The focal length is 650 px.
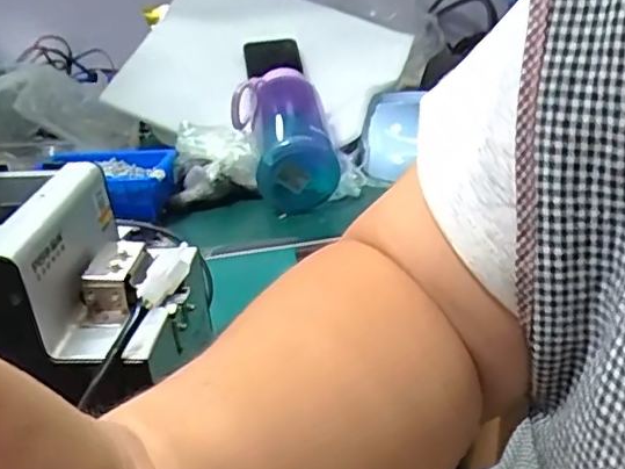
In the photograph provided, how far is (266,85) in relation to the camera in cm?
77.1

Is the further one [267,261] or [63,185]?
[267,261]

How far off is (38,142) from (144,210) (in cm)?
30.9

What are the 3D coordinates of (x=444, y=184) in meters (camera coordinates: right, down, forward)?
(0.055, -0.021, 0.268)

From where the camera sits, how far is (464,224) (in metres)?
0.26

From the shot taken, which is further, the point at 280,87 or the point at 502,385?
the point at 280,87

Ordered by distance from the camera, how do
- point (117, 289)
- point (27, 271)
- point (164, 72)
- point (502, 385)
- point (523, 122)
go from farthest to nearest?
1. point (164, 72)
2. point (117, 289)
3. point (27, 271)
4. point (502, 385)
5. point (523, 122)

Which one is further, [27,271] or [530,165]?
[27,271]

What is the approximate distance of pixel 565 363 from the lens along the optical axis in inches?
10.43

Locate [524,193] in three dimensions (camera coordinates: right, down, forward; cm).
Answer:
(7.8, -1.5, 23.8)

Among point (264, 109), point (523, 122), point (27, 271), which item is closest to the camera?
point (523, 122)

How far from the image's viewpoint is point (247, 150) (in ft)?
2.42

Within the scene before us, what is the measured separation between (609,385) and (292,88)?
61.7 cm

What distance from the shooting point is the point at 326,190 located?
69.4 centimetres

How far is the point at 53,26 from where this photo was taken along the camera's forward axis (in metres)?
1.10

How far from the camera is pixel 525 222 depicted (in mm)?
241

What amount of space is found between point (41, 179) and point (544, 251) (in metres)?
0.34

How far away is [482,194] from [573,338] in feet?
0.22

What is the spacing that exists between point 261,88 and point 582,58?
582 millimetres

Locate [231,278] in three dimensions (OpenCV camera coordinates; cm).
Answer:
(-7.5, 4.0, 59.7)

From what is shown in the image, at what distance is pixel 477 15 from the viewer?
1.19 m

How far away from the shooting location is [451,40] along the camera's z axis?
1.14 metres

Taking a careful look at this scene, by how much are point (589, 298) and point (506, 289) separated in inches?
1.20
